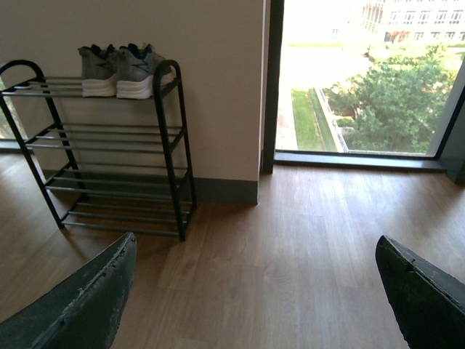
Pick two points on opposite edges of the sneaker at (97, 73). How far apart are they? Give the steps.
Physical span: about 13.5 cm
Edges: (97, 46), (97, 96)
Span in pixels = 96 - 46 = 50 px
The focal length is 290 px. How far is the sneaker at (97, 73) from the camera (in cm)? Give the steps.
Depth = focal length * physical span / span in pixels = 290 * 13.5 / 50 = 78.3 cm
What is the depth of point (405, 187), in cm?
127.0
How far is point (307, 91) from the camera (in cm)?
127.6
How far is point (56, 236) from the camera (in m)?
1.047
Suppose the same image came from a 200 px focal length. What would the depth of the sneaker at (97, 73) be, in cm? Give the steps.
Depth = focal length * physical span / span in pixels = 200 * 13.5 / 50 = 54.0 cm
